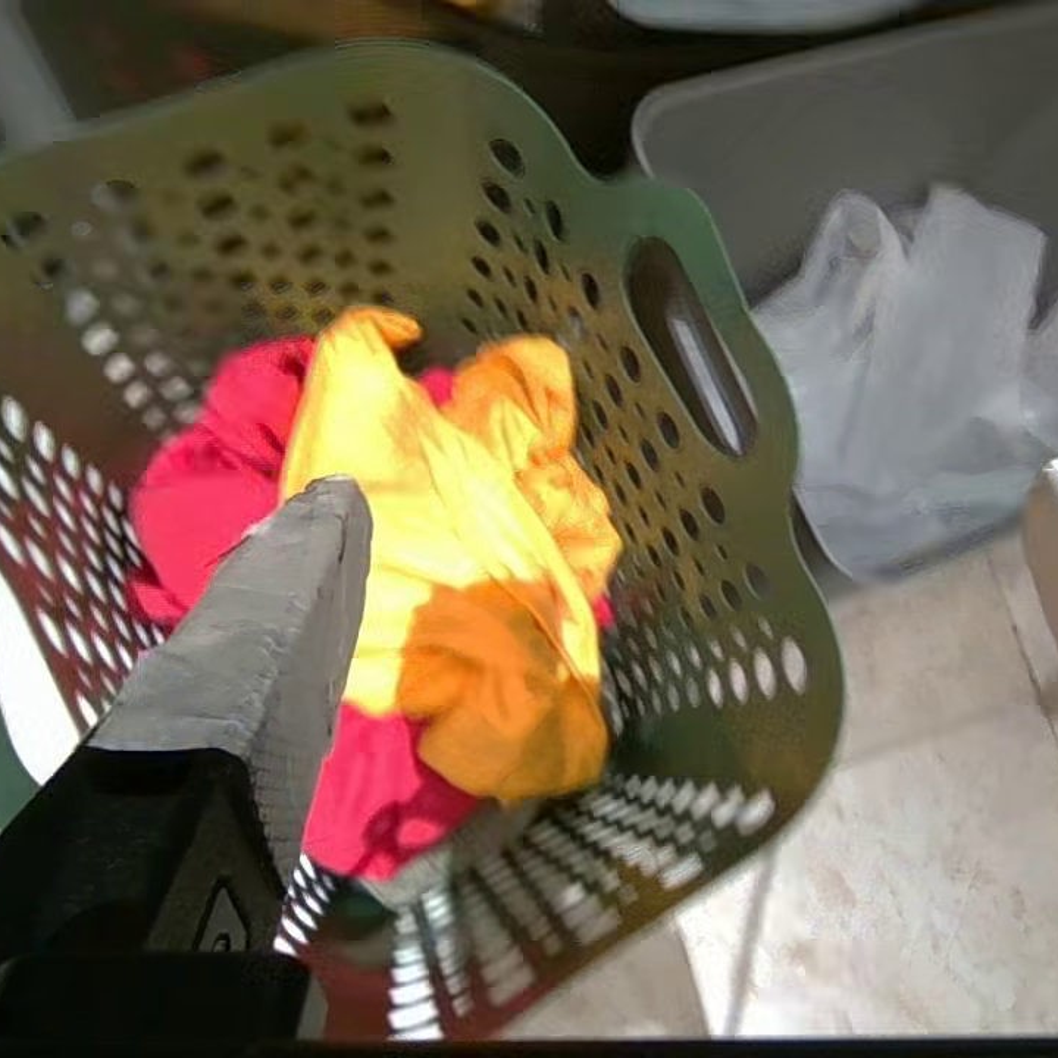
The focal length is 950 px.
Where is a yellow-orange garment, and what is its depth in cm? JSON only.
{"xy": [495, 545], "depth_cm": 50.4}
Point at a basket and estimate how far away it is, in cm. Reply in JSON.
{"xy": [353, 178], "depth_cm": 47.4}
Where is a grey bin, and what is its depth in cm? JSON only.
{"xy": [1051, 105], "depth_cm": 60.8}
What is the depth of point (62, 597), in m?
0.39
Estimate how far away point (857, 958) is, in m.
0.68
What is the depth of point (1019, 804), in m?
0.75
